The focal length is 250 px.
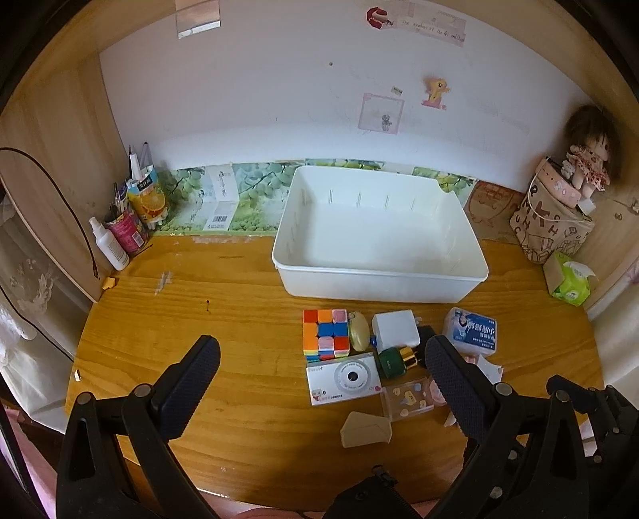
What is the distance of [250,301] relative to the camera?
0.365 meters

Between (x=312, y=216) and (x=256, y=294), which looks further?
(x=312, y=216)

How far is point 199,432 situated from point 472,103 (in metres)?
0.673

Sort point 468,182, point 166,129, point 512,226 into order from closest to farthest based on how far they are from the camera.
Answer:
point 166,129
point 468,182
point 512,226

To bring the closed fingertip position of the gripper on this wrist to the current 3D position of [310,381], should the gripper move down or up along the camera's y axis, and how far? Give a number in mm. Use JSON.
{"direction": "down", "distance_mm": 105}

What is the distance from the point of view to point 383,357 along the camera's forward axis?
28.0 centimetres

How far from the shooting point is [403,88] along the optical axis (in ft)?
1.016

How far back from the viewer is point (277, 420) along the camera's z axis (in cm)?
26.1

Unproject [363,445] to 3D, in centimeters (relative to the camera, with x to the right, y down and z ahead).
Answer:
(5.3, 22.1, 24.2)

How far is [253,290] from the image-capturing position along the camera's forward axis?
378 mm

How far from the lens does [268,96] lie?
13.19 inches

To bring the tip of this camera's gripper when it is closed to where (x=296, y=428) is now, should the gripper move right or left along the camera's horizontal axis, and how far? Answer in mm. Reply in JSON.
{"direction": "left", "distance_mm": 29}

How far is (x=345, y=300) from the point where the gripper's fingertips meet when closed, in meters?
0.241

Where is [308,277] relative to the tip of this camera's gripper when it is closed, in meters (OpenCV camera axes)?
(-0.015, -0.022, 0.181)

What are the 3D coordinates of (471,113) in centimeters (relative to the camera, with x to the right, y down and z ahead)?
(27.7, -28.1, 32.0)

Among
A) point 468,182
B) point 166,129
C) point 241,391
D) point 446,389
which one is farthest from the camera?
point 468,182

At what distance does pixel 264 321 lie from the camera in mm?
346

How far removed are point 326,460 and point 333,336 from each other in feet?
0.530

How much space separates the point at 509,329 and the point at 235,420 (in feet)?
1.501

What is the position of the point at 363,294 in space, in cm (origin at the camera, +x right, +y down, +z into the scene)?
(6.2, 3.9, 34.4)

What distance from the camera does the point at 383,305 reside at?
1.192ft

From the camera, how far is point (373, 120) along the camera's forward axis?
36.6 centimetres

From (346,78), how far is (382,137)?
5.10 inches

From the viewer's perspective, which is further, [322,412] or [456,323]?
[456,323]

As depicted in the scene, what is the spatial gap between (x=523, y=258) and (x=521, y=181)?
0.604 ft

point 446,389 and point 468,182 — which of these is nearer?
point 446,389

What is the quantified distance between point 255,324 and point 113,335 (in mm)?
280
